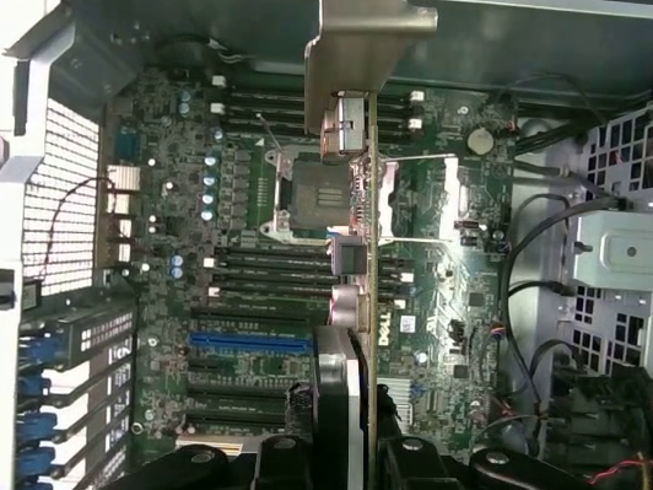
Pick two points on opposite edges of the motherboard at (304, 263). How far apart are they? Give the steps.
Actual size ≈ 29.6 cm
Edges: (117, 267), (500, 259)
Size in pixels = √((500 − 117)² + (267 − 259)²) = 383 px
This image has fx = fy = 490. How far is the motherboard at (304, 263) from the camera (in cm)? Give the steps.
Depth = focal length × actual size / size in pixels = 490 × 29.6 / 383 = 37.9 cm
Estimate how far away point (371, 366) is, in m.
0.128
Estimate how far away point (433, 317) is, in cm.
38.0
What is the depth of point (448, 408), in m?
0.383
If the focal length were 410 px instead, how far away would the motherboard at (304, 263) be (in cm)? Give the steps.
Depth = focal length × actual size / size in pixels = 410 × 29.6 / 383 = 31.7 cm
